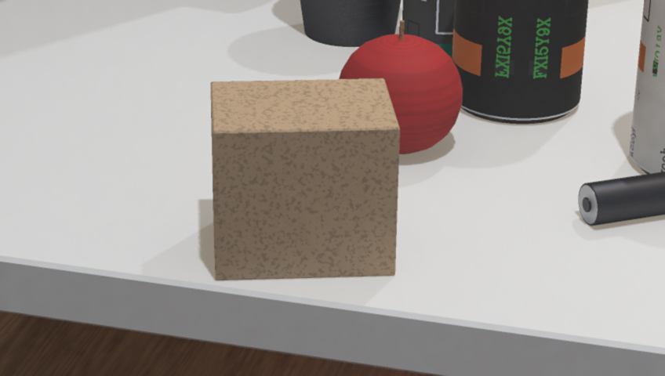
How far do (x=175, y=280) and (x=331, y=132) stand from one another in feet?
0.327

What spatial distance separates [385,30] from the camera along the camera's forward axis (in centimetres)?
100.7

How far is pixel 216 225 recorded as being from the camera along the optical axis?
70.9 cm

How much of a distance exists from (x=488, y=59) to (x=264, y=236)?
22.1 cm

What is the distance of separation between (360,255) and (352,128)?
6.2 cm

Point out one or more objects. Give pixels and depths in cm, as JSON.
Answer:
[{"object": "box", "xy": [304, 178], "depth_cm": 70.3}]

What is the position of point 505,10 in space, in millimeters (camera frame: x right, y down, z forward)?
(93, -95, 863)

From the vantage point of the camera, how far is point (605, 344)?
2.224 ft

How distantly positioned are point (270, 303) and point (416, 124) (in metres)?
0.155

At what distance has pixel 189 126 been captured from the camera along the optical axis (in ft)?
2.901

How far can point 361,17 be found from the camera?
0.993 meters

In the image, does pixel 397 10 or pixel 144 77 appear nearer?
pixel 144 77

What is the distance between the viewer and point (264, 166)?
699 millimetres

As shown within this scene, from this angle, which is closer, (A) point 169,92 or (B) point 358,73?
(B) point 358,73

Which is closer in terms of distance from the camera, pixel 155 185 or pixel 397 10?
pixel 155 185

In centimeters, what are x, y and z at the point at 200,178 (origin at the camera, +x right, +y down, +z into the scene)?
(-6.8, -0.5, 82.1)

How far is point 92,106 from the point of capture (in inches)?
35.81

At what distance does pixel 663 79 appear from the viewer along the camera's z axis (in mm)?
801
